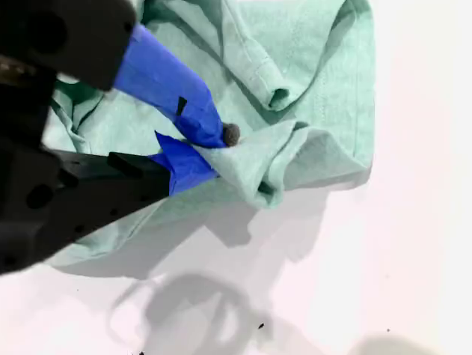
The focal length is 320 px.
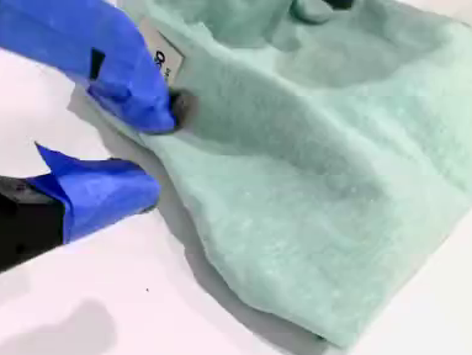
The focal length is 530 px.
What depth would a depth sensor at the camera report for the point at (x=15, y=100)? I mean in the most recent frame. 7.2 inches.
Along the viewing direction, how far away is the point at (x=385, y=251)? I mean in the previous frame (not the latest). 4.2 inches.
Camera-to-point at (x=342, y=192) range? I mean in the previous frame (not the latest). 4.5 inches.
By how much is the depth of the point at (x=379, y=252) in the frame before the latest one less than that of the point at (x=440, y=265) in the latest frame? 2.3 inches.
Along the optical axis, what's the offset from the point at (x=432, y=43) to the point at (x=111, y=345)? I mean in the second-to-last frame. 2.4 inches.
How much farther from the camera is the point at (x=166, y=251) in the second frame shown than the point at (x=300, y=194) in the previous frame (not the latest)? 1.1 inches.
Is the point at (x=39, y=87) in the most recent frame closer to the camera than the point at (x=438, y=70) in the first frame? No.
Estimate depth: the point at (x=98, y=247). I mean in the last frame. 5.8 inches.
